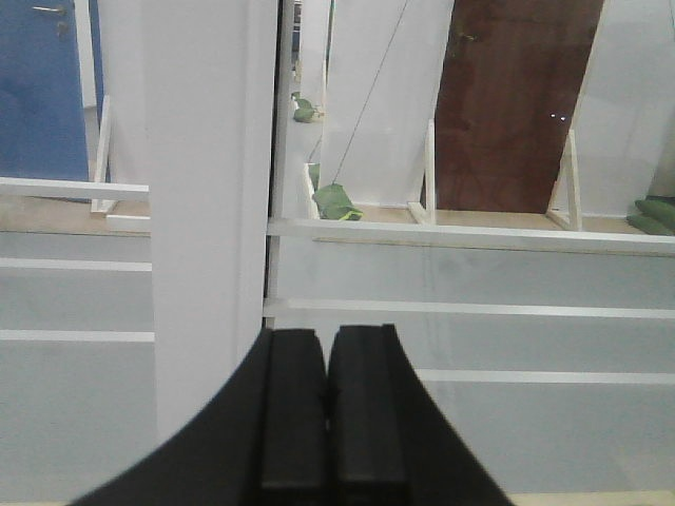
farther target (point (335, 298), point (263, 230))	point (335, 298)
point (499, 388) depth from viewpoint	460 mm
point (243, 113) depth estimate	322 mm
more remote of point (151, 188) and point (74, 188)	point (74, 188)
